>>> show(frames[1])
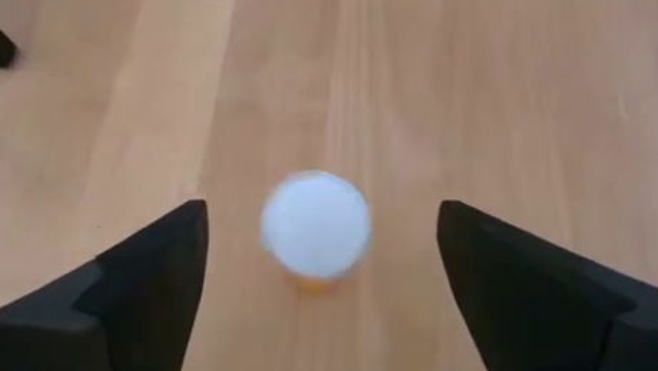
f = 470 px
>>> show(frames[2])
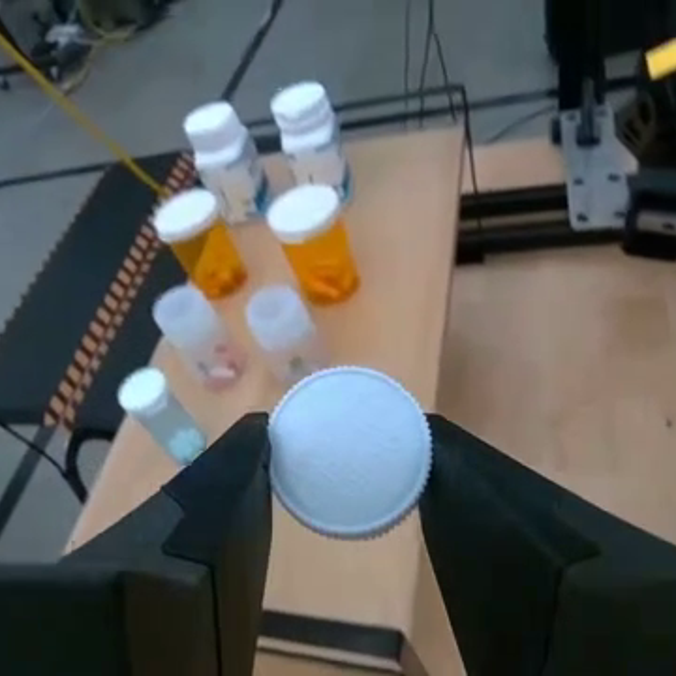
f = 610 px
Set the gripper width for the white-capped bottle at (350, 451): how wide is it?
Roughly 2.4 cm.
